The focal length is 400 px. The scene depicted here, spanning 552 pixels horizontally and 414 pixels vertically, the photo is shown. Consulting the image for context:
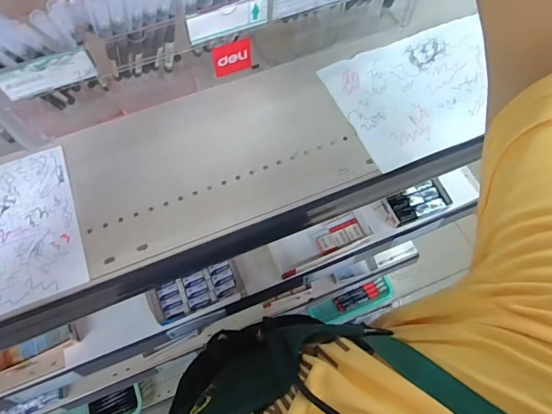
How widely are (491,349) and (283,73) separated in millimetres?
327

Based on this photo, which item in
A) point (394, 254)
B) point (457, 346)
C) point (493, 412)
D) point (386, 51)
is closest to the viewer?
point (493, 412)

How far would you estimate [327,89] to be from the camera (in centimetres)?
42.8

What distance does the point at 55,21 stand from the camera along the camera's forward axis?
29.8 cm

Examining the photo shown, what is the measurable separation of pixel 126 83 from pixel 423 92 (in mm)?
318

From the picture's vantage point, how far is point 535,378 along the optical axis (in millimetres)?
202

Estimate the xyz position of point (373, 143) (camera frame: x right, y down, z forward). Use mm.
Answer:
(96, -63, 397)

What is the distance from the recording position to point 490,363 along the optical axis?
0.221 m

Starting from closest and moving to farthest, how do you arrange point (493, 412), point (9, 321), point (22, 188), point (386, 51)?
point (493, 412) → point (9, 321) → point (22, 188) → point (386, 51)

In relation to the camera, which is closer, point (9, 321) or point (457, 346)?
point (457, 346)

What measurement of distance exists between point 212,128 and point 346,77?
155mm

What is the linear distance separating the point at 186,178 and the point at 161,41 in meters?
0.131

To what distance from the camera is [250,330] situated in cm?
54.4

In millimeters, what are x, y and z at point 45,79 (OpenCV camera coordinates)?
(-199, -110, 340)

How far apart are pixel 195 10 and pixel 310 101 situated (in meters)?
0.145

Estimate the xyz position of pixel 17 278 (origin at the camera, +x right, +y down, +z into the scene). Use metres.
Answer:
(-0.225, 0.062, 0.341)

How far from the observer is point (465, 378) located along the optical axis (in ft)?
0.758

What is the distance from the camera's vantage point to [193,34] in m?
0.362

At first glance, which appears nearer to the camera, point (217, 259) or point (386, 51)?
point (217, 259)

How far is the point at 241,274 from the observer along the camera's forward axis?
2.144 feet

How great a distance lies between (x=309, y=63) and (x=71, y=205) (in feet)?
0.943

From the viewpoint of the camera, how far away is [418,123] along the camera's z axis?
0.406 metres
